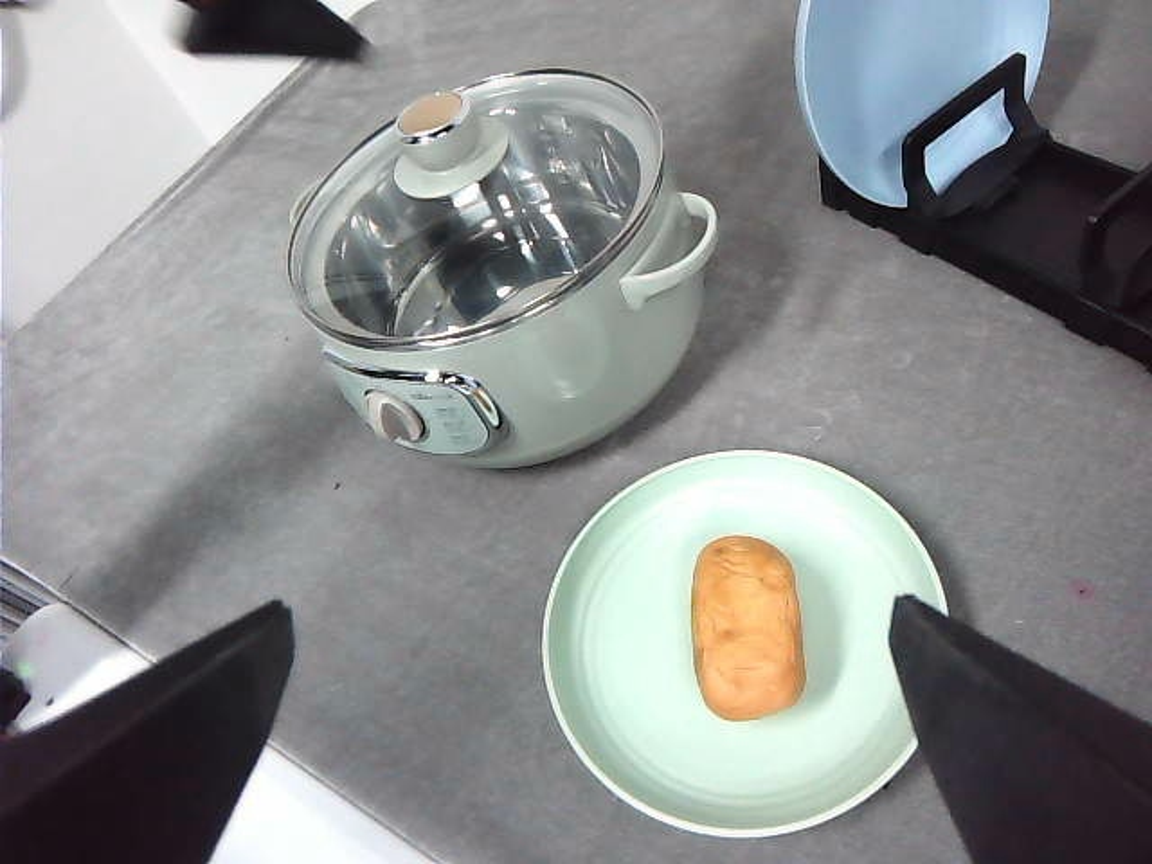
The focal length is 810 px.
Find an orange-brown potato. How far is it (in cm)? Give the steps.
Pixel: (746, 603)
Opposite edges: (739, 537), (754, 717)
Apparent size = √((754 − 739)² + (717 − 537)²) = 181 px
True size ≈ 8.6 cm
Depth = focal length × true size ÷ apparent size = 810 × 8.6 ÷ 181 = 38.5 cm
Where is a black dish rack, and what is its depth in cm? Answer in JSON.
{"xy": [1046, 220], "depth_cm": 52.0}
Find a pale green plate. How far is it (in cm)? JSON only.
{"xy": [782, 773], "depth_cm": 37.6}
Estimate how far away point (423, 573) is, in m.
0.51
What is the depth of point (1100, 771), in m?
0.08
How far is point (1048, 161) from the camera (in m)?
0.55
